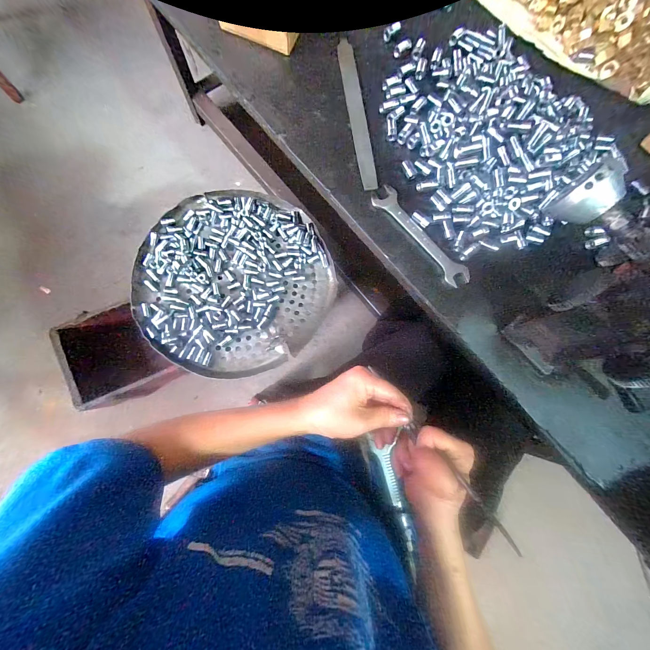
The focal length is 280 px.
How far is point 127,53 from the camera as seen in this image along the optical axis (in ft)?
3.395

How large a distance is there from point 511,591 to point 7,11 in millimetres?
3153

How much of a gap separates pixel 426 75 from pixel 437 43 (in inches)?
2.58

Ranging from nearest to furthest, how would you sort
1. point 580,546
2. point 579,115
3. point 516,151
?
point 516,151 → point 579,115 → point 580,546

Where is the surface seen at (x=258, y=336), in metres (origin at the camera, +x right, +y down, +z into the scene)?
(-0.133, 0.024, 0.556)

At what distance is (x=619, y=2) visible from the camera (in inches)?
17.64

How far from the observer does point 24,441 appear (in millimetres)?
914

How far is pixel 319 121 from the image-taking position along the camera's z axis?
0.415m

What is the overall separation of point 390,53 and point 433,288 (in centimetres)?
38.0

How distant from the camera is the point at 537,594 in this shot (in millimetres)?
1122

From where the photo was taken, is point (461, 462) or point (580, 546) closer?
point (461, 462)

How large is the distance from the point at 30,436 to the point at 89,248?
68.0cm

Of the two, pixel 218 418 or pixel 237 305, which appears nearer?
pixel 218 418

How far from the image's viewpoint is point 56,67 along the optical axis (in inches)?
39.99

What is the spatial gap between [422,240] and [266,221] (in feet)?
1.124

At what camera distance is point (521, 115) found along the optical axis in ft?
1.162

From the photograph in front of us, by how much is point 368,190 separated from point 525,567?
5.323ft

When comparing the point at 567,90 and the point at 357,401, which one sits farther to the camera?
the point at 567,90

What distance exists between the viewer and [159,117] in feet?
3.472

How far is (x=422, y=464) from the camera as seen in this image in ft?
0.901

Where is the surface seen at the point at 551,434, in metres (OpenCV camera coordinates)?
(0.307, 0.149, 0.375)

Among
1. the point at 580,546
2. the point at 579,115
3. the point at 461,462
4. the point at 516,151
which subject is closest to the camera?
the point at 461,462

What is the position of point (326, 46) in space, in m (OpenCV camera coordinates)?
(0.002, -0.435, 0.433)
